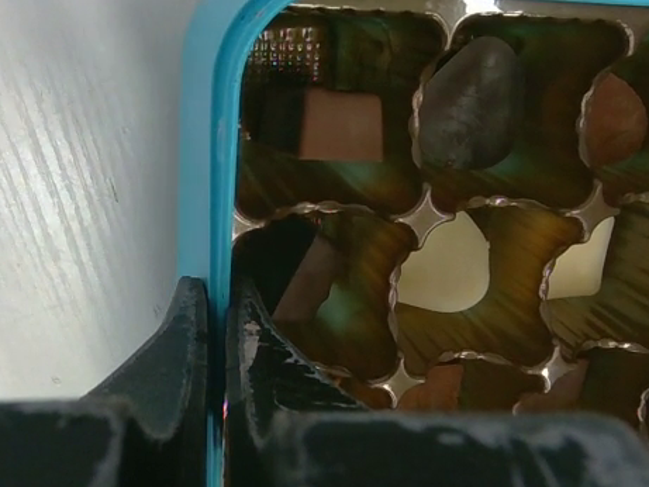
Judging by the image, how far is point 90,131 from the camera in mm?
172

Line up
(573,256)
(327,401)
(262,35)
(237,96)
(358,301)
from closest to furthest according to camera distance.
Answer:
(327,401) → (237,96) → (262,35) → (358,301) → (573,256)

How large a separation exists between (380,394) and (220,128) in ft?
0.32

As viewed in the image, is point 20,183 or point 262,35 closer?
point 262,35

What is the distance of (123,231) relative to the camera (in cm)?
18.5

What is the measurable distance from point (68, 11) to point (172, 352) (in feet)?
0.38

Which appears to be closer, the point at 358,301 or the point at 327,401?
the point at 327,401

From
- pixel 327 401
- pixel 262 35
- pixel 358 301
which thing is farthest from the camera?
pixel 358 301

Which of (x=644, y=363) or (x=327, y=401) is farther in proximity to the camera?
(x=644, y=363)

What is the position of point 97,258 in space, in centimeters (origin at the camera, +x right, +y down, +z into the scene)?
(-7.3, 0.5, 18.7)

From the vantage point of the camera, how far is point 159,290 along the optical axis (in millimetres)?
196

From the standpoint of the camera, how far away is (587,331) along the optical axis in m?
0.20

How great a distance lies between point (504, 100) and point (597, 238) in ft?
0.19

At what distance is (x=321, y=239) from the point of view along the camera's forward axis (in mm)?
156

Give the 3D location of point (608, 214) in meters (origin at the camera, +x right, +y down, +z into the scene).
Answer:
(0.074, -0.008, 0.175)

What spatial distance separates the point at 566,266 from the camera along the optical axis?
0.19m

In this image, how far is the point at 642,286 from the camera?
0.19 m

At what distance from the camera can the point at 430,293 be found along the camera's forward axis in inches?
6.94

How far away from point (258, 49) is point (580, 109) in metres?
0.08

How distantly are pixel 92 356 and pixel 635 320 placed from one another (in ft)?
0.56

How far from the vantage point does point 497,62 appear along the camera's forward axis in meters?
0.15

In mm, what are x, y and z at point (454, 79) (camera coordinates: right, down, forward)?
(31, -40, 152)
